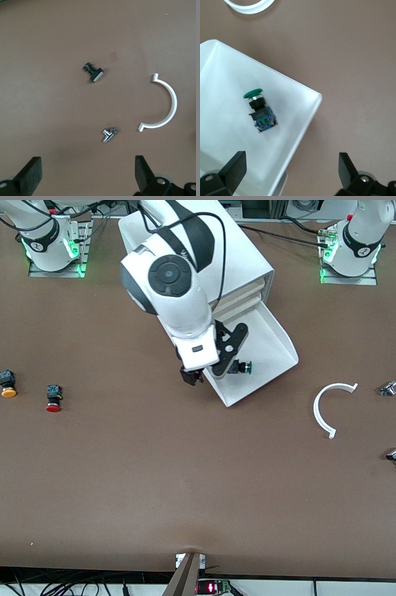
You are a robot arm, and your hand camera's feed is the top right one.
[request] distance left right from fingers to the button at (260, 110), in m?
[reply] 0.070 meters to the left
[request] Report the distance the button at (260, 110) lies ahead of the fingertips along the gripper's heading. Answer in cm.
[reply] roughly 13.6 centimeters
